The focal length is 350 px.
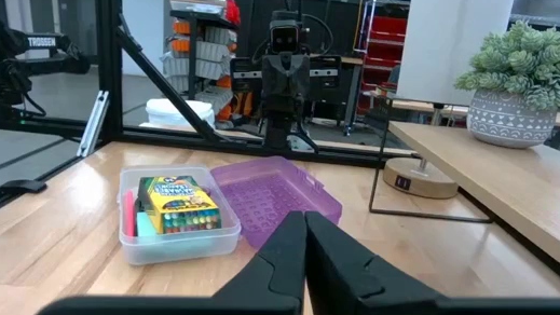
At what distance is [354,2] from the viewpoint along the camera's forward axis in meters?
4.03

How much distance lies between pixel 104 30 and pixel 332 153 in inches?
20.60

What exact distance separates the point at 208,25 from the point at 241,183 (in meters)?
2.34

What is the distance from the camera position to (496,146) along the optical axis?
0.43m

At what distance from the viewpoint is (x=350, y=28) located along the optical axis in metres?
4.07

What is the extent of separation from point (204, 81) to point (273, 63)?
243.8 centimetres

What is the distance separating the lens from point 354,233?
0.48 m

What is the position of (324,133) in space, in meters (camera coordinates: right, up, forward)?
(0.459, 0.251, 3.671)

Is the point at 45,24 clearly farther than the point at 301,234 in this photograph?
Yes

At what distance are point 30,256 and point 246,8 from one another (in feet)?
11.04

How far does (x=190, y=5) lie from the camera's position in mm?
2484

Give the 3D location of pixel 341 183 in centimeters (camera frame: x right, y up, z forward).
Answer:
(11.4, -5.0, 65.2)

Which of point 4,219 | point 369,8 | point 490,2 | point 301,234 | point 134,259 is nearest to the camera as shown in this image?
point 301,234

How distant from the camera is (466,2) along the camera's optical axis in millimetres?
527

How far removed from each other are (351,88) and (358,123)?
376 millimetres

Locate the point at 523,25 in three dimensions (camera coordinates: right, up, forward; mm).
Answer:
(273, 148, 399)

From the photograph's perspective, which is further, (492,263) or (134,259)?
(492,263)

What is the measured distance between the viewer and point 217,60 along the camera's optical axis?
2618 millimetres

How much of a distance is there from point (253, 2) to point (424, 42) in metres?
3.02

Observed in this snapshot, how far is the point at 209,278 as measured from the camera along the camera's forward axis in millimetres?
354

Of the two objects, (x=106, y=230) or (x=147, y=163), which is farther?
(x=147, y=163)

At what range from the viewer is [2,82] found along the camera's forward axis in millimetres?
706

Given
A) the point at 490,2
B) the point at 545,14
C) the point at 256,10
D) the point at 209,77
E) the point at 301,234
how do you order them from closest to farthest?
the point at 301,234 → the point at 490,2 → the point at 209,77 → the point at 256,10 → the point at 545,14
